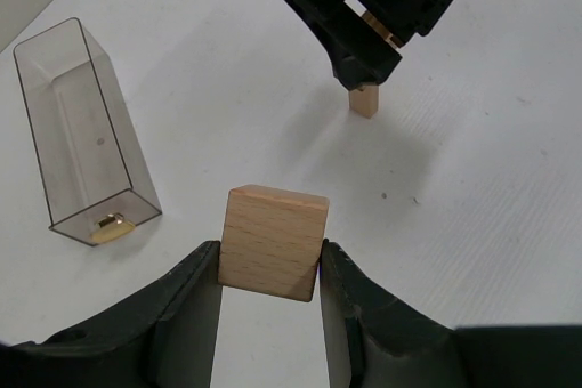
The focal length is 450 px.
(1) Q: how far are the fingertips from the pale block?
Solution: about 1.8 cm
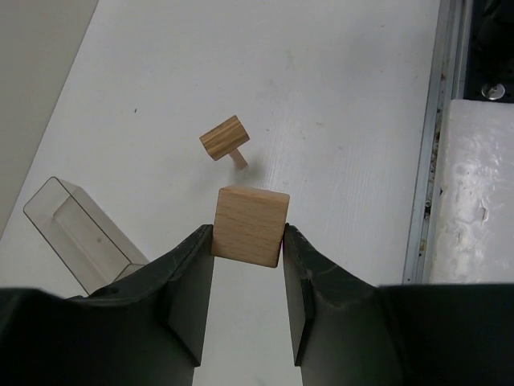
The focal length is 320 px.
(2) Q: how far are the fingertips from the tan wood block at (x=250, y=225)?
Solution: about 1.7 cm
